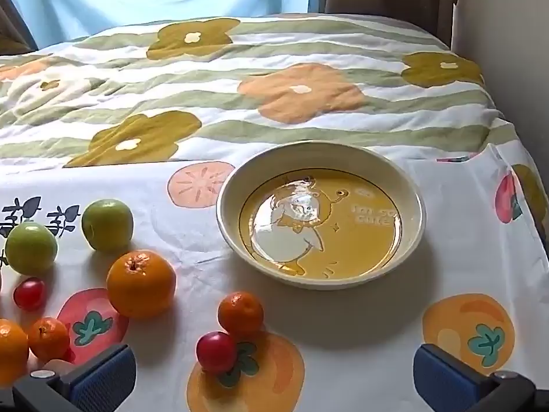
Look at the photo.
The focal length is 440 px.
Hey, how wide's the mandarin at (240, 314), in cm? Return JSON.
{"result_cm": 3.7}
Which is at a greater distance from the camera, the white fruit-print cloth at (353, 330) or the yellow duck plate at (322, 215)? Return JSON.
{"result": "yellow duck plate"}
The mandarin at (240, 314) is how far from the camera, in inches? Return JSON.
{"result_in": 13.3}
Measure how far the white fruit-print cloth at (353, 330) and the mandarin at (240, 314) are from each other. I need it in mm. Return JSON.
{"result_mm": 95}
